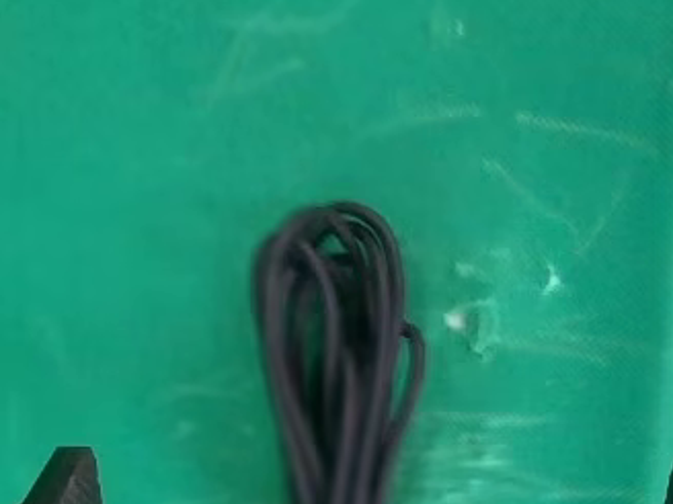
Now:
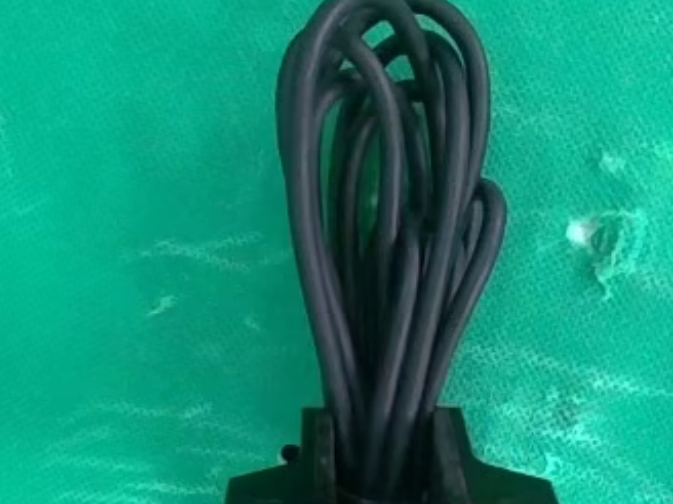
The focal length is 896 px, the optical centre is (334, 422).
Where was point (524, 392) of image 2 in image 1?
[442, 439]
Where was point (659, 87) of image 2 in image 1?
[485, 211]
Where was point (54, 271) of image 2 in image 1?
[111, 421]
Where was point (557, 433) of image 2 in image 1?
[473, 463]
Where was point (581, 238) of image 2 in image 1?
[457, 324]
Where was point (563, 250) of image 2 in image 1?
[446, 335]
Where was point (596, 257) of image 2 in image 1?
[468, 336]
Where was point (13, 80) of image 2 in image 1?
[60, 303]
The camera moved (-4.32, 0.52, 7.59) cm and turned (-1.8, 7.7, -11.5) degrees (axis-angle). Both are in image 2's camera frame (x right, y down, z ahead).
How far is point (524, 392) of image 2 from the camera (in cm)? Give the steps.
Same point in image 1: (442, 439)
Lens distortion: small
Corrected for the turn = (442, 439) rotated by (1.8, -7.7, 11.5) degrees = (319, 420)
Shift in x = 319 - 524 = -205 px
Pixels from centre = 319 - 334 = -15 px
Depth = (focal length · move right - pixels from centre · move ahead) / shift = (896 · (-4.32) - (-15) · 7.59) / (-205) = (-3870.72 - (-113.85)) / (-205) = -3756.87 / (-205) = 18.3 cm
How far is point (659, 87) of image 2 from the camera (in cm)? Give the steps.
Same point in image 1: (485, 211)
Lens distortion: small
Corrected for the turn = (485, 211) rotated by (1.8, -7.7, 11.5) degrees = (406, 207)
Shift in x = 406 - 659 = -253 px
Pixels from centre = 406 - 334 = 72 px
Depth = (focal length · move right - pixels from centre · move ahead) / shift = (896 · (-4.32) - 72 · 7.59) / (-253) = (-3870.72 - 546.48) / (-253) = -4417.2 / (-253) = 17.5 cm
